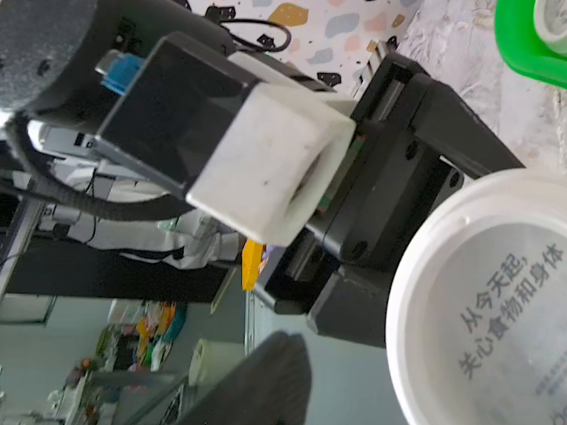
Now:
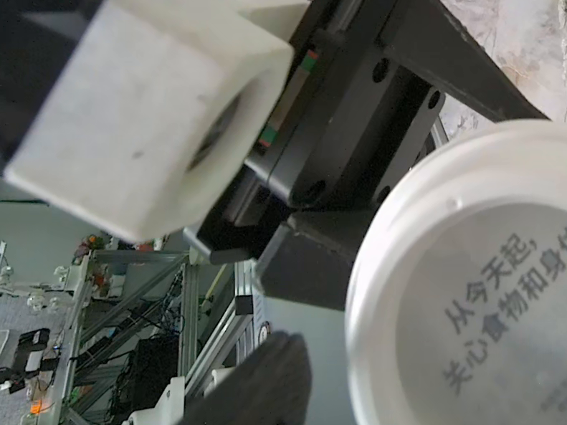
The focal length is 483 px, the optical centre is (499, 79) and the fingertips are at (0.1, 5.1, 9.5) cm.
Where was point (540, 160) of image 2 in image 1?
[528, 192]
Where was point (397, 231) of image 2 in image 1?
[424, 244]
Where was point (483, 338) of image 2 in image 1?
[489, 336]
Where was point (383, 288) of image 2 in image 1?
[414, 283]
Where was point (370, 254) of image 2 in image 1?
[405, 265]
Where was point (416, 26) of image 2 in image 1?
[440, 113]
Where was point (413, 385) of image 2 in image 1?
[437, 371]
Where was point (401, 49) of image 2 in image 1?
[427, 131]
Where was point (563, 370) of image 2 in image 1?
[551, 360]
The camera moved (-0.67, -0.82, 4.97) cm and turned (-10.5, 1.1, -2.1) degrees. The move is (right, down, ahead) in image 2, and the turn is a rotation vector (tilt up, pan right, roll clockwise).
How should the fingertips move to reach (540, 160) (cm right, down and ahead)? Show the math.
Same point in image 1: (528, 192)
Lens distortion: small, but non-square pixels can throw off triangulation
Depth ≈ 8.4 cm
Right of the camera = (x − centre x) × depth / focal length = (540 − 499) × 8.4 / 483 = 0.7 cm
Down from the camera = (y − centre y) × depth / focal length = (160 − 79) × 8.4 / 483 = 1.4 cm
From the fingertips = (right, down, depth) − fingertips = (0.7, 1.4, 8.4) − (0.1, 5.1, 9.5) = (0.6, -3.7, -1.1) cm
If I closed now, would that point be between the fingertips? no
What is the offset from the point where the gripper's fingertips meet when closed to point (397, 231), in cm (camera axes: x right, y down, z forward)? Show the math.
Same point in image 1: (424, 244)
Lens distortion: small, but non-square pixels can throw off triangulation
Depth ≈ 8.6 cm
Right of the camera ≈ -1.8 cm
Down from the camera ≈ 2.5 cm
From the fingertips = (right, down, depth) − fingertips = (-1.8, 2.5, 8.6) − (0.1, 5.1, 9.5) = (-1.9, -2.6, -0.9) cm
If I closed now, would that point be between the fingertips? no
